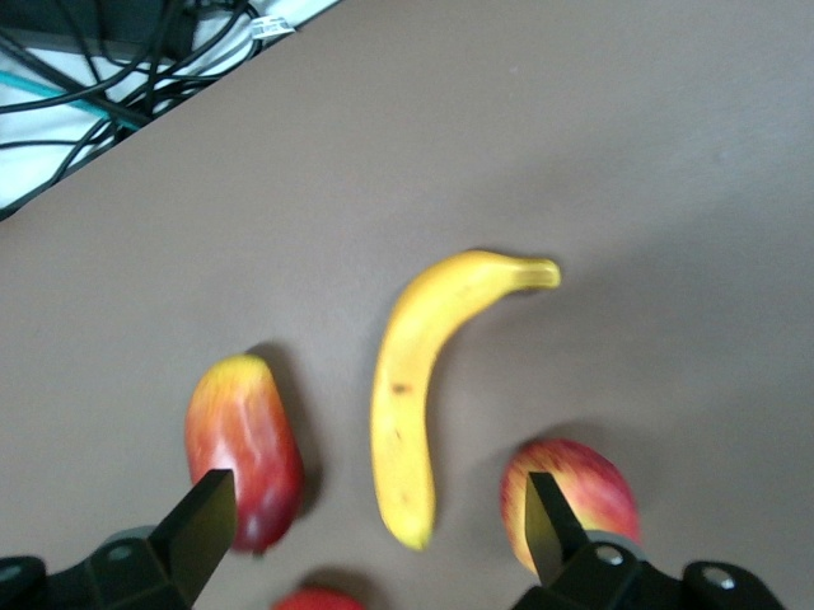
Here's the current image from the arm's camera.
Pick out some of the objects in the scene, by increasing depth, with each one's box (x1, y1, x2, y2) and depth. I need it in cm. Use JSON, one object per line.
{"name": "red fruit", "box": [501, 438, 641, 573], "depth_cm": 24.3}
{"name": "yellow banana", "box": [370, 250, 560, 550], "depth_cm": 27.1}
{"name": "red fruit", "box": [186, 355, 304, 553], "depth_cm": 28.2}

